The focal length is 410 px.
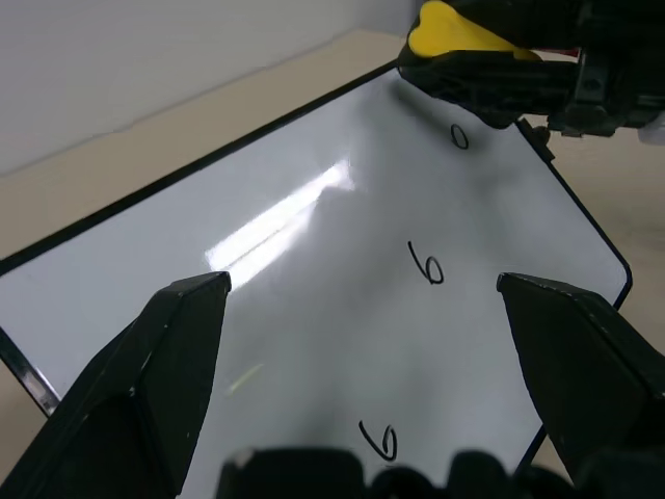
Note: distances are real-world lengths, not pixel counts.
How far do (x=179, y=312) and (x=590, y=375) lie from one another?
7.3 cm

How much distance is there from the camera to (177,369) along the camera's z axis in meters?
0.070

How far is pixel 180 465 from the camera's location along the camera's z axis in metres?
0.072

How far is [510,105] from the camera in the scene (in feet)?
0.545

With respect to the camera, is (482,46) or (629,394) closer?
(629,394)

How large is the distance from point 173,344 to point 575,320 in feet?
0.235

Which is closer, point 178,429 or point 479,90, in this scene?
point 178,429

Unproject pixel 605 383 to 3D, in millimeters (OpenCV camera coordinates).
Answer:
(45, 22, 67)

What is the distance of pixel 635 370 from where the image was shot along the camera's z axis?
0.062 metres

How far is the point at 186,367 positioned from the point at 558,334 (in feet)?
0.233

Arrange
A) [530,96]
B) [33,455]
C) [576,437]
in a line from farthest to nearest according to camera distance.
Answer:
[530,96] → [576,437] → [33,455]

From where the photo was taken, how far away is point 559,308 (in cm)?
7.9

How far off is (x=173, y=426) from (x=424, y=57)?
159 mm

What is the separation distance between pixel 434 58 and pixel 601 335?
0.134 metres

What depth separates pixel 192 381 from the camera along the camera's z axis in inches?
3.03

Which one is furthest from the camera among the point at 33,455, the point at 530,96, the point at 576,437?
the point at 530,96

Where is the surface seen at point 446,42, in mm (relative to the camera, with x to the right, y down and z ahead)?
(46, -84, 163)

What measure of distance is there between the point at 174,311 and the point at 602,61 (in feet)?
0.554

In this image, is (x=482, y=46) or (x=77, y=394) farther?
(x=482, y=46)

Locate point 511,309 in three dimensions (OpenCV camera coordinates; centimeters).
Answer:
(4.4, 1.4, 10.0)

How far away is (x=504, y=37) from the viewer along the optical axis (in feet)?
0.531

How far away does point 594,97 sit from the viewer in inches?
6.13

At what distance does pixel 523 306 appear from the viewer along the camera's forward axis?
0.094m
